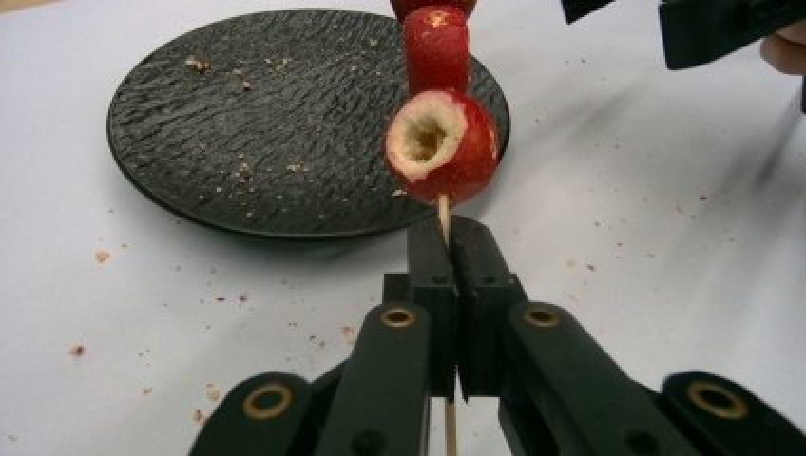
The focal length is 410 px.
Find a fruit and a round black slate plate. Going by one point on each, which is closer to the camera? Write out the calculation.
Fruit: at (440, 133), depth ≈ 9.5 cm
Round black slate plate: at (248, 137), depth ≈ 21.5 cm
Compare the depths: 9.5 < 21.5
Answer: fruit
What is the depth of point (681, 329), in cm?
17.6
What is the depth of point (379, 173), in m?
0.204
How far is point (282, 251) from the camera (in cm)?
18.4
